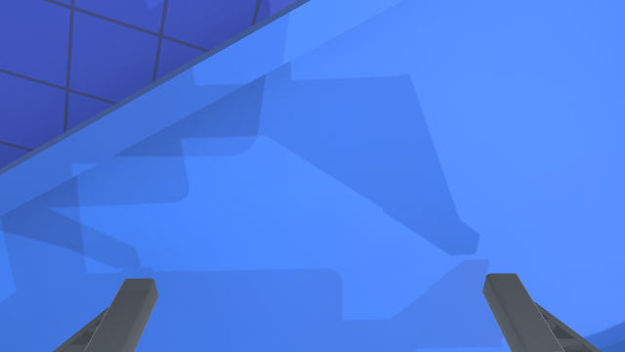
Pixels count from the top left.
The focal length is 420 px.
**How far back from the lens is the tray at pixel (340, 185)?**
Approximately 10.3 cm

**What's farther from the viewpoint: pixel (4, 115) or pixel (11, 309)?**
Pixel (11, 309)

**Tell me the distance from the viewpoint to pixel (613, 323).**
Approximately 12.7 cm

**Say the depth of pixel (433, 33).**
Approximately 8.7 cm

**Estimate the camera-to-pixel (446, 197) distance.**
Approximately 10.5 cm

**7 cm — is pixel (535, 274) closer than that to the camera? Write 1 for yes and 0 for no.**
0

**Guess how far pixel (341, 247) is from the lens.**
Approximately 11.2 cm

